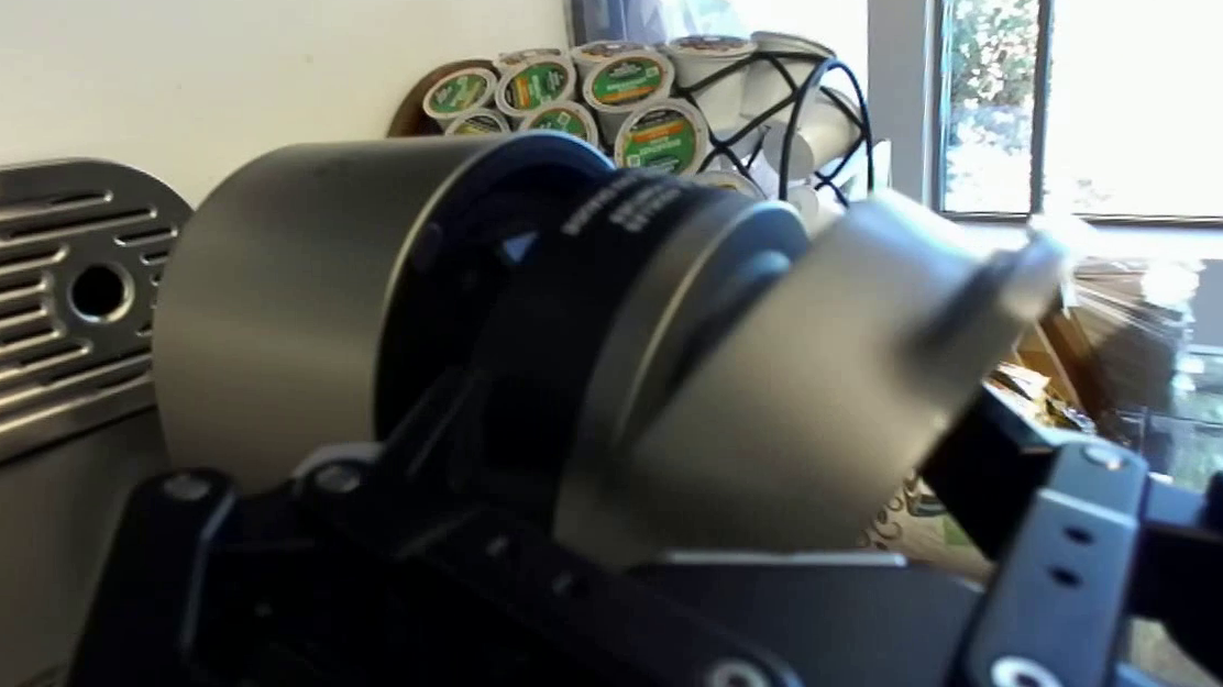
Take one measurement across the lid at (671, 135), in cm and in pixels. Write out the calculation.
Real size ≈ 4.4 cm
Edge pixels: (621, 129), (708, 141)
Size in the image = √((708 - 621)² + (141 - 129)²) = 88 px
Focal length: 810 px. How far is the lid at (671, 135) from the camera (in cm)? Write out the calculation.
Depth = focal length × real size / size in the image = 810 × 4.4 / 88 = 40.5 cm
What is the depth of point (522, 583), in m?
0.084
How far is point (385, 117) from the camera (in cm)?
51.0
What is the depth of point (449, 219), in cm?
18.0
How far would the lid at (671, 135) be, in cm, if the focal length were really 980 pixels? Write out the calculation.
Depth = focal length × real size / size in the image = 980 × 4.4 / 88 = 49.0 cm
